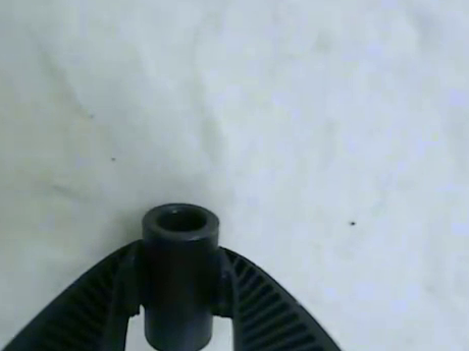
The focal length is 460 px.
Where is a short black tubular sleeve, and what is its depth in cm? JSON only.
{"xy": [180, 308], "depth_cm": 11.9}
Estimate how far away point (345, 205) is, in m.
0.129
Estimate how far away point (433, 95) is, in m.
0.120
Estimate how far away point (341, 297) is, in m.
0.139
